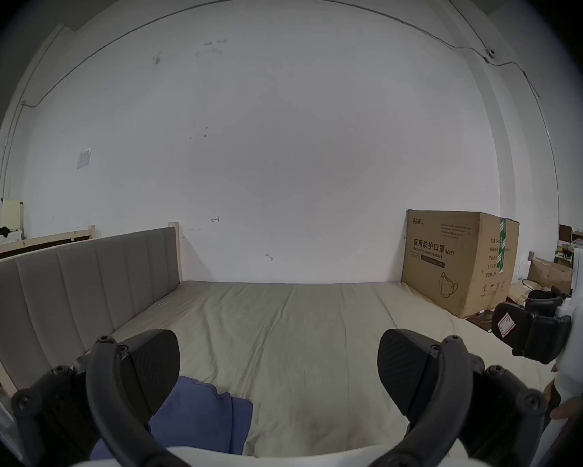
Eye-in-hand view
> Quick one: depth of the spot at pixel (408, 154) (centimetres)? Use a full sentence.
Seen from the camera, the spot at pixel (408, 154) lies at a depth of 114.7 centimeters.
> I'm wondering how far the spot at pixel (131, 150) is from the spot at pixel (332, 191). Report lengths in centimetres. Use a full sentence.
The 3D distance between the spot at pixel (332, 191) and the spot at pixel (131, 150) comes to 146.1 centimeters.
> Guess how far the spot at pixel (269, 186) is from the lens. Report lengths in centimetres. Use a full sentence.
The range from the camera to the spot at pixel (269, 186) is 112.5 centimeters.
> Kindly provide the distance between the spot at pixel (364, 218) and the spot at pixel (269, 186). Report lengths in centimetres. Use a full sentence.
In the real scene, the spot at pixel (364, 218) and the spot at pixel (269, 186) are separated by 62.8 centimeters, point to point.
> How far back from the lens is the spot at pixel (383, 181) (centimetres)? Use a full sentence.
The z-distance from the camera to the spot at pixel (383, 181) is 116.3 centimeters.
> Guess how far the spot at pixel (378, 290) is from the lens. Report lengths in centimetres. Use a full sentence.
The depth at the spot at pixel (378, 290) is 105.3 centimeters.
